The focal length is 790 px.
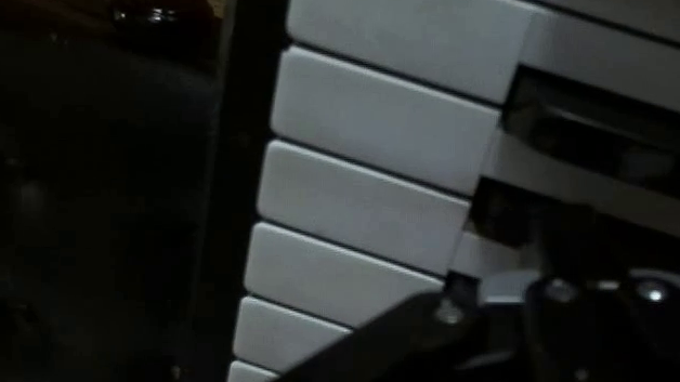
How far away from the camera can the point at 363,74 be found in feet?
0.54

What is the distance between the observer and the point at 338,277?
193mm

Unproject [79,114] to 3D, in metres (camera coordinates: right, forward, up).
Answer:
(-0.174, 0.551, 0.052)

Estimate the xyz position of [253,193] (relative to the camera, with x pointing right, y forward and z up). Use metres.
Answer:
(-0.020, 0.194, 0.000)

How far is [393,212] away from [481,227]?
20 millimetres

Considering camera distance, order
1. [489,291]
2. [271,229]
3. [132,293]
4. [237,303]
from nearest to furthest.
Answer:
1. [489,291]
2. [271,229]
3. [237,303]
4. [132,293]

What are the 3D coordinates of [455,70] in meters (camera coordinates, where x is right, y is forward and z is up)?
(0.023, 0.158, 0.024)

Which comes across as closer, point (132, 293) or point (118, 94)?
point (118, 94)

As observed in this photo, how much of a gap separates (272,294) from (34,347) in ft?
1.81

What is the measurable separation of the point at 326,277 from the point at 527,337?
0.09m

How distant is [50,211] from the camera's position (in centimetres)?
60.4

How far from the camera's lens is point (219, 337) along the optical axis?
0.22 metres

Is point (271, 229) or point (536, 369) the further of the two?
point (271, 229)

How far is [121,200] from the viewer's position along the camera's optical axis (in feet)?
1.90

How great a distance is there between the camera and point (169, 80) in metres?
0.52

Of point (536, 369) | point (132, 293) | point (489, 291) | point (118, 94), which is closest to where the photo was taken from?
point (536, 369)

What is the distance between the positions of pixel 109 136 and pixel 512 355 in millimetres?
473

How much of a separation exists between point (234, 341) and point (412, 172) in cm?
7.8

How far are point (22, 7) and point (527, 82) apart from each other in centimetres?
48.0

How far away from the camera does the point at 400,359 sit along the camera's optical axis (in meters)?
0.11

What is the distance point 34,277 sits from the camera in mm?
645

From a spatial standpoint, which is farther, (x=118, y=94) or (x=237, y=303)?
(x=118, y=94)

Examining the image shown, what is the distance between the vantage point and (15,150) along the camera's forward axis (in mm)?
584
